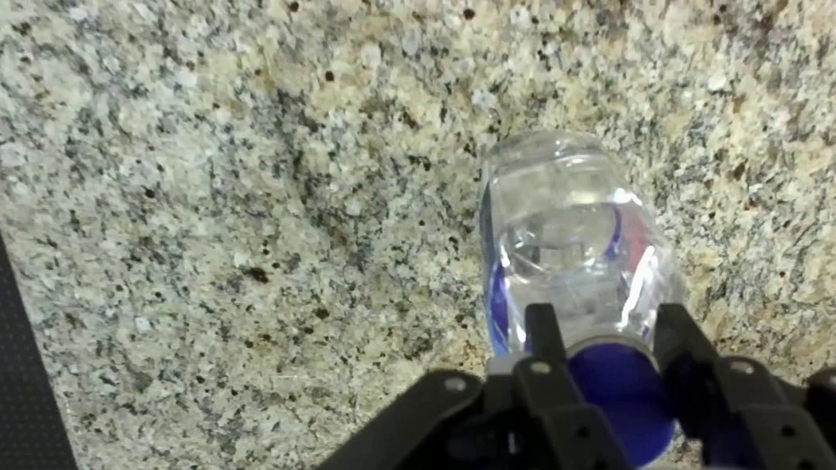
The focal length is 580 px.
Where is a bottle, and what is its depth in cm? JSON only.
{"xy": [598, 257], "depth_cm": 19.3}
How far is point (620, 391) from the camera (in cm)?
15.1
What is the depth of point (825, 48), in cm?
30.5
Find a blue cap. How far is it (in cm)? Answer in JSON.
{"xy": [613, 369], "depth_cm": 15.3}
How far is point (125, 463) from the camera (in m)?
0.388
